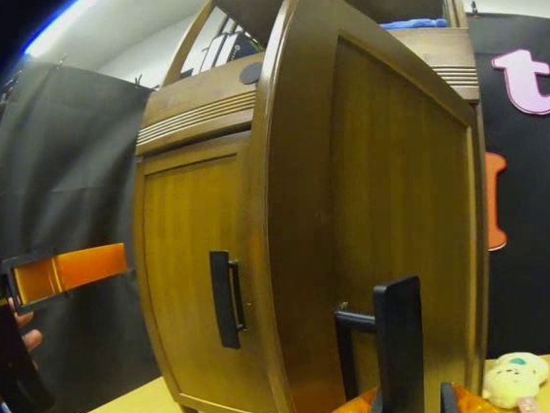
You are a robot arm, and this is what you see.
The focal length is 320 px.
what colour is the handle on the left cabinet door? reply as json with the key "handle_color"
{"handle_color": "black"}
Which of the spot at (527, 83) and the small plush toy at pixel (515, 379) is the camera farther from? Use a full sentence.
Comparing the spot at (527, 83) with the small plush toy at pixel (515, 379), the object at greater depth is the spot at (527, 83).
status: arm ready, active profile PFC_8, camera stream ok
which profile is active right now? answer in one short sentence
the active profile is PFC_8.
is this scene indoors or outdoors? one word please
indoors
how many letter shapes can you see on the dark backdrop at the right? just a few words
two letter shapes
